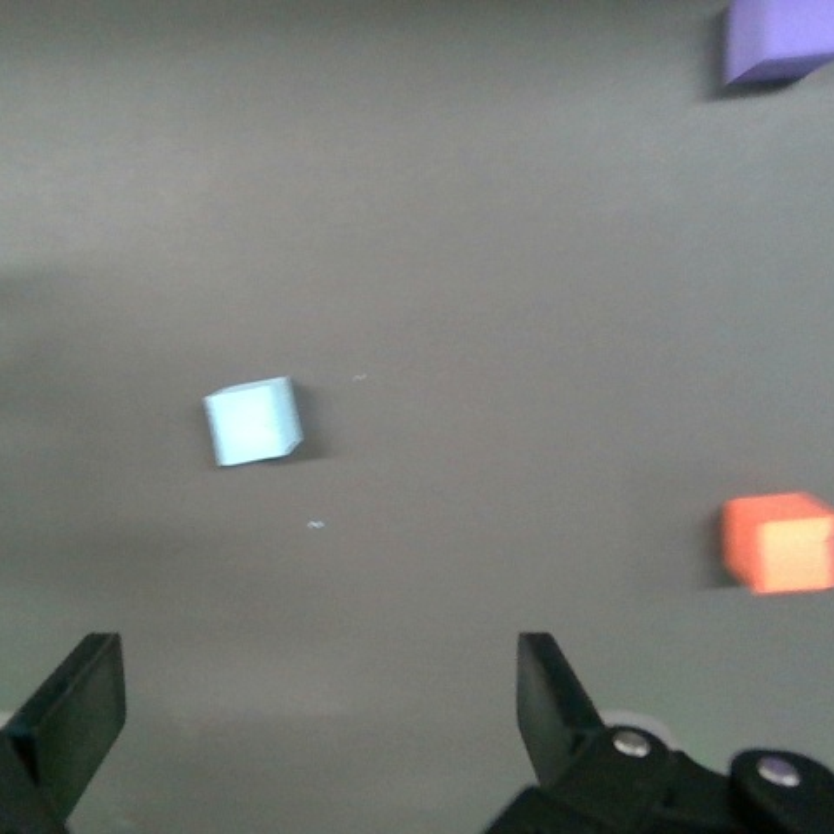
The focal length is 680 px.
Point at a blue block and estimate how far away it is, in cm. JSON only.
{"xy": [254, 421], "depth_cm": 58.2}
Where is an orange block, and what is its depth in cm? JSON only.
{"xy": [782, 542], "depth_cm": 55.4}
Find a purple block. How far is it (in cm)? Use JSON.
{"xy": [787, 35], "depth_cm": 48.3}
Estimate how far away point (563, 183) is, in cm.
57.1
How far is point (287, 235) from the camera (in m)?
0.604
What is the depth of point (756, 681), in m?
0.641
